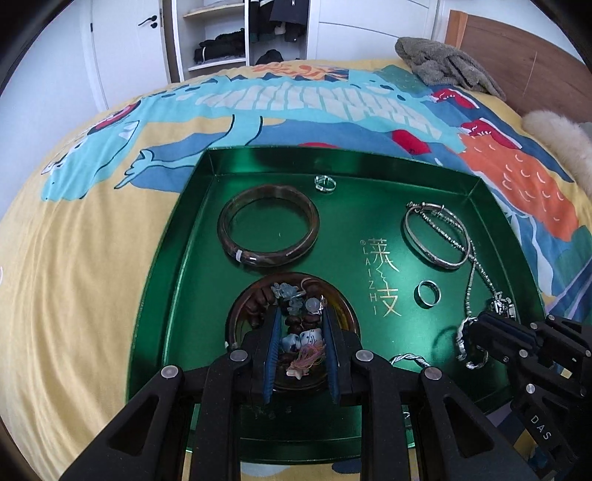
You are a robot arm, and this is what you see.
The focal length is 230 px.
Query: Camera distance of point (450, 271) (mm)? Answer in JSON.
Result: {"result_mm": 159}
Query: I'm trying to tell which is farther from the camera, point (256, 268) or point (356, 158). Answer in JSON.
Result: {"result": "point (356, 158)"}
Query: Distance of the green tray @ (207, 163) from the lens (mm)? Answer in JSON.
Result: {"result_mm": 184}
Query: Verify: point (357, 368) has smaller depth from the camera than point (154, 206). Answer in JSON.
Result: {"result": true}
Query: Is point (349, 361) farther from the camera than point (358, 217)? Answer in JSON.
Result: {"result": false}
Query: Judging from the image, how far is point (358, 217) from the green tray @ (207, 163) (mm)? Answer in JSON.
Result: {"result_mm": 142}
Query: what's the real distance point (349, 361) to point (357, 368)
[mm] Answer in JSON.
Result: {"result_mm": 4}
